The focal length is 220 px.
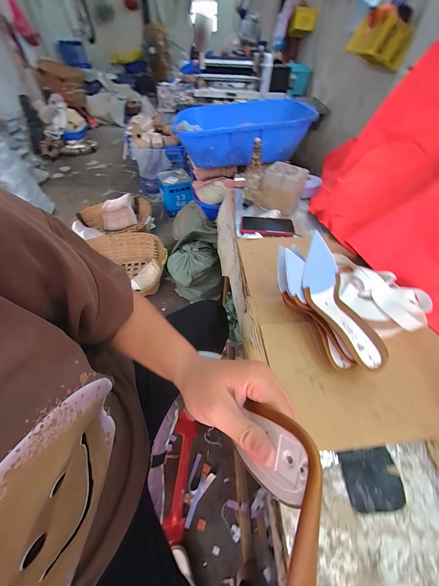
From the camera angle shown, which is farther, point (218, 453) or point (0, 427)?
point (218, 453)

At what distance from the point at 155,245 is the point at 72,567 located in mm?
1520

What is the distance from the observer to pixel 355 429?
331 millimetres

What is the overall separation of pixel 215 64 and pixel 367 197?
5.771 feet

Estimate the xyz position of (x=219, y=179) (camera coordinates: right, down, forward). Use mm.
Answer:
(1, -551, 1052)

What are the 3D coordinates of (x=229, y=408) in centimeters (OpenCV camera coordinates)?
(0.8, 9.6, 18.0)

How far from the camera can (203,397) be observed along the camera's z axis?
7.47 inches

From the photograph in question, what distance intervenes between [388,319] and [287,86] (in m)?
1.950

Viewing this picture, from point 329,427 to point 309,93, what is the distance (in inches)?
90.82

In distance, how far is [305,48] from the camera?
1.597 meters

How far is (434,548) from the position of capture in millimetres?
264

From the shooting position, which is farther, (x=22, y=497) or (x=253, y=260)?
(x=253, y=260)

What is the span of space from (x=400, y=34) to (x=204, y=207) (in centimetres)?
102.0

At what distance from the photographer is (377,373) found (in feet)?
1.238

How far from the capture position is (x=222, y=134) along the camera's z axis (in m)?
0.820

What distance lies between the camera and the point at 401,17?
2.662 feet

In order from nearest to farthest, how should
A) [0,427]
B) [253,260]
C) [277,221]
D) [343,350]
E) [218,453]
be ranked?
[0,427], [343,350], [253,260], [277,221], [218,453]

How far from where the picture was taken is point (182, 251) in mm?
1246

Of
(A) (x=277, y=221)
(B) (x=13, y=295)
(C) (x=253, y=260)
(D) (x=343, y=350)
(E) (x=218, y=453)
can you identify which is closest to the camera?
(B) (x=13, y=295)

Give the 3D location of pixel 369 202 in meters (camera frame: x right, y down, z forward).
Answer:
(0.399, -0.240, 0.575)

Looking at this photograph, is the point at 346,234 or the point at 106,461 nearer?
the point at 106,461

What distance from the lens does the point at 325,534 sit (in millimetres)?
268

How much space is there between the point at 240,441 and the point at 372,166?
0.754m
